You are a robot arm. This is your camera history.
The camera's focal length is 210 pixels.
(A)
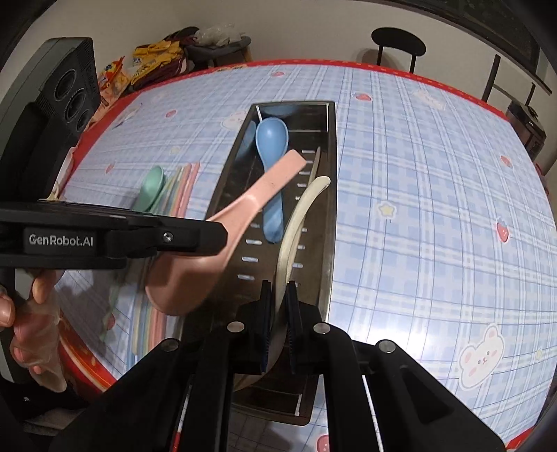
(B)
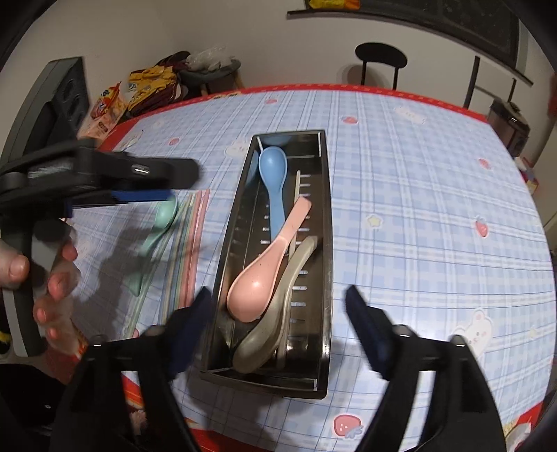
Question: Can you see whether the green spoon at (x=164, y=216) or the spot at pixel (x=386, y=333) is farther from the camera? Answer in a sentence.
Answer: Of the pair the green spoon at (x=164, y=216) and the spot at pixel (x=386, y=333), the one farther out is the green spoon at (x=164, y=216).

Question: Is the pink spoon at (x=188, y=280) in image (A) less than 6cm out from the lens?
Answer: no

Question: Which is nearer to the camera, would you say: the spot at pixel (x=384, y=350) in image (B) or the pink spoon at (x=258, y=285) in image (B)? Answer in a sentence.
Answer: Between the pink spoon at (x=258, y=285) in image (B) and the spot at pixel (x=384, y=350) in image (B), the nearer to the camera turns out to be the spot at pixel (x=384, y=350) in image (B).

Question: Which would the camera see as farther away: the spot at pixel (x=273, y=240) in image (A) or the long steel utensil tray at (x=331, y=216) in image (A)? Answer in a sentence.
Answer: Looking at the spot at pixel (x=273, y=240) in image (A) and the long steel utensil tray at (x=331, y=216) in image (A), the one further back is the spot at pixel (x=273, y=240) in image (A).

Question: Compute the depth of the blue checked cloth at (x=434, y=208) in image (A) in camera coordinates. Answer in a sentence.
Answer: The photo places the blue checked cloth at (x=434, y=208) in image (A) at a depth of 17.0cm.

